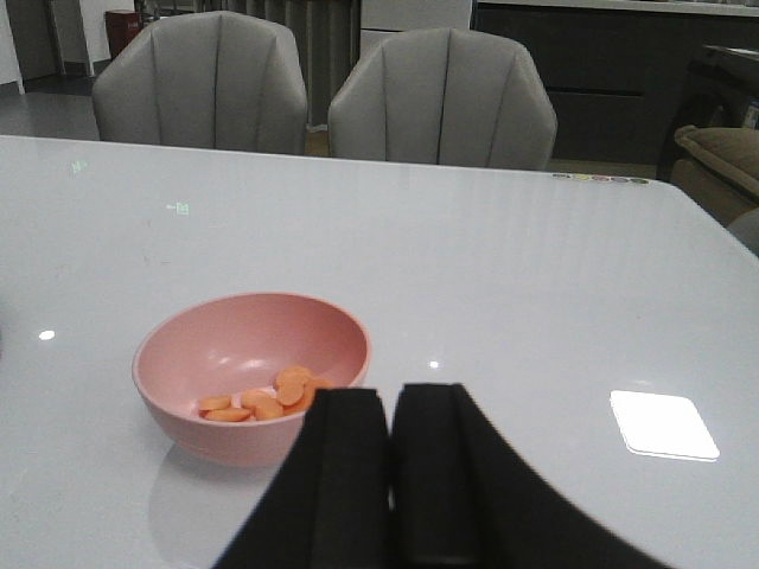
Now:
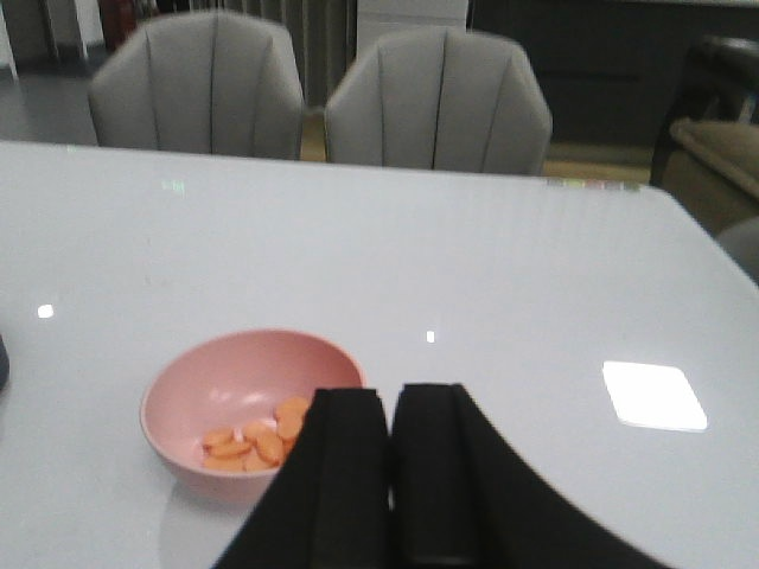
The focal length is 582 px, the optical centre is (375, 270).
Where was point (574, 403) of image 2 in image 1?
[588, 376]
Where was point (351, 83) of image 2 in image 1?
[355, 84]
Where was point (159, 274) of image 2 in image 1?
[158, 253]
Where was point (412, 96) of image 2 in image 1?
[415, 98]
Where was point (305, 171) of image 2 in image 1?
[307, 162]
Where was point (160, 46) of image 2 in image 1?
[165, 44]
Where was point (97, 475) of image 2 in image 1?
[87, 440]
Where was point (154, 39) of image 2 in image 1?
[159, 37]
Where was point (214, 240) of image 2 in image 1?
[214, 223]
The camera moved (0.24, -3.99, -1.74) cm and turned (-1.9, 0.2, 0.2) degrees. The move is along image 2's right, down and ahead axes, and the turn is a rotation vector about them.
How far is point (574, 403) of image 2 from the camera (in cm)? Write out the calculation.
In image 1: (588, 376)
Lens distortion: small
Corrected for the turn = (588, 376) rotated by (1.9, -0.2, -0.2) degrees = (585, 355)
Disparity in y = 355 - 403 = -48 px
Pixels from centre = 355 - 270 = 85 px
Depth = (focal length × move down - pixels from centre × move ahead) / disparity = (582 × (-3.99) - 85 × (-1.74)) / (-48) = (-2322.18 - (-147.9)) / (-48) = -2174.28 / (-48) = 45.3 cm
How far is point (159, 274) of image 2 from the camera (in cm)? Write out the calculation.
In image 1: (158, 253)
Lens distortion: small
Corrected for the turn = (158, 253) rotated by (1.9, -0.2, -0.2) degrees = (155, 234)
Disparity in y = 234 - 274 = -40 px
Pixels from centre = 234 - 270 = -36 px
Depth = (focal length × move down - pixels from centre × move ahead) / disparity = (582 × (-3.99) - (-36) × (-1.74)) / (-40) = (-2322.18 - 62.64) / (-40) = -2384.82 / (-40) = 59.6 cm
